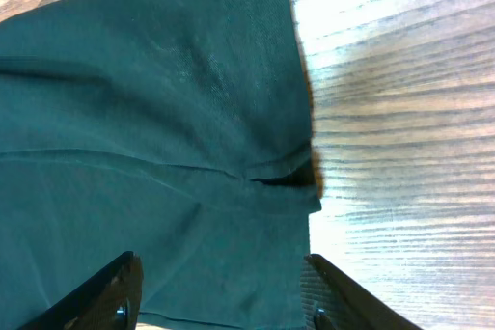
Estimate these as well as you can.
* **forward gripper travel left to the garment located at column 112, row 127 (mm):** 129
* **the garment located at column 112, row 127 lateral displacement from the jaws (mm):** left by 74
